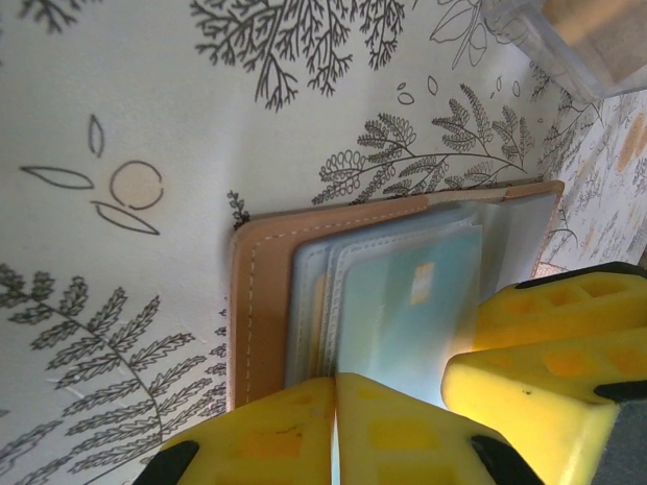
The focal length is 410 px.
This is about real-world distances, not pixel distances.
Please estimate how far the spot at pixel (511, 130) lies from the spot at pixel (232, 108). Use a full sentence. Measured in 3D, the distance from the spot at pixel (511, 130) to the spot at pixel (232, 108) is 4.2 in.
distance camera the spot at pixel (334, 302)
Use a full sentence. The estimated depth of the spot at pixel (334, 302) from the camera is 3.4 in.
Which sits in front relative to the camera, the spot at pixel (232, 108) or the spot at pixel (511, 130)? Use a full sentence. When the spot at pixel (232, 108) and the spot at pixel (511, 130) are compared by distance to the camera, the closer is the spot at pixel (232, 108).
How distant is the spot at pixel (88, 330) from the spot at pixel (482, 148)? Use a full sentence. Measured in 3D, the distance from the spot at pixel (482, 148) to the spot at pixel (88, 330) is 4.5 in.
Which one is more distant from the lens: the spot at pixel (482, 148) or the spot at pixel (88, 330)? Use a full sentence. For the spot at pixel (482, 148) versus the spot at pixel (88, 330), the deeper object is the spot at pixel (482, 148).
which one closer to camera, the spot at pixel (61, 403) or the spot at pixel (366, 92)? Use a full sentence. In the depth comparison of the spot at pixel (61, 403) and the spot at pixel (366, 92), the closer one is the spot at pixel (61, 403).
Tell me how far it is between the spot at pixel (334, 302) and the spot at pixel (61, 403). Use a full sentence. From the spot at pixel (334, 302) to the spot at pixel (61, 403) it is 2.0 in.
